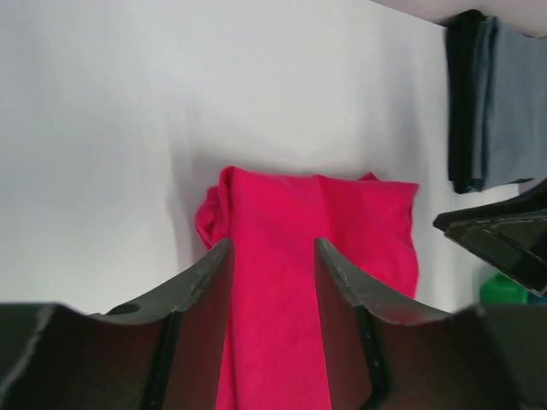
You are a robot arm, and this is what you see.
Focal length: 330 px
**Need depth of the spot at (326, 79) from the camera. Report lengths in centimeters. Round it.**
Maybe 30 cm.

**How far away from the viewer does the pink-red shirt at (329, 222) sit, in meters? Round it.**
Looks like 0.28 m.

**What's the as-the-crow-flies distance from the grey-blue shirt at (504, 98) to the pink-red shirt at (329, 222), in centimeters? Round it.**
About 34 cm.

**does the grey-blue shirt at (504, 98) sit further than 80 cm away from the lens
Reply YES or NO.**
NO

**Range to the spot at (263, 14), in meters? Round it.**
It's about 0.26 m away.

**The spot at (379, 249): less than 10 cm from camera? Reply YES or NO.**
NO

